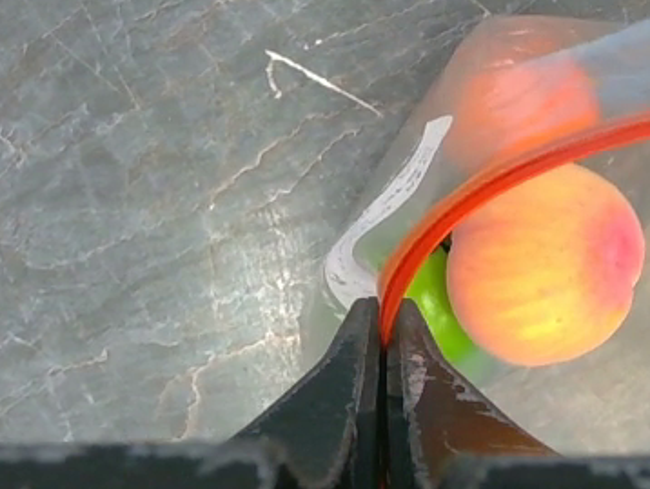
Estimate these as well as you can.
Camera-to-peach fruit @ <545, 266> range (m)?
0.248
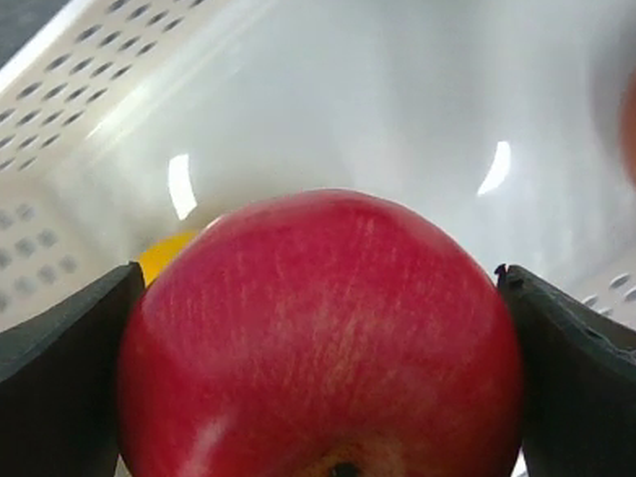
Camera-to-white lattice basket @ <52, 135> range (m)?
0.268
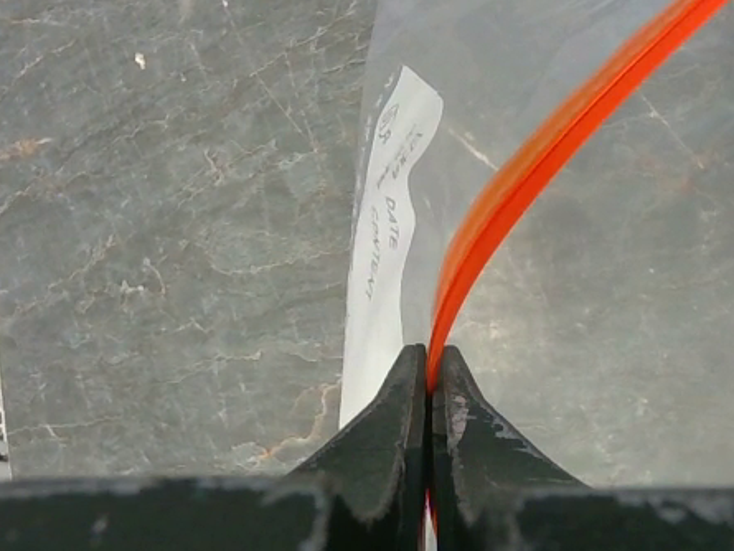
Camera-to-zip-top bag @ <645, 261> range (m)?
0.320
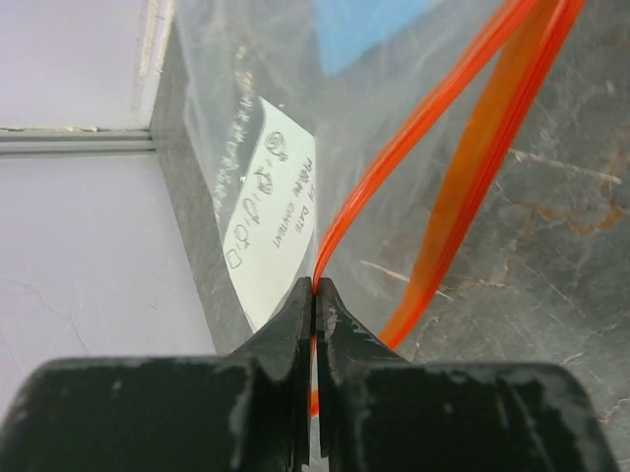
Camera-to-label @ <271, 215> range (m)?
0.329
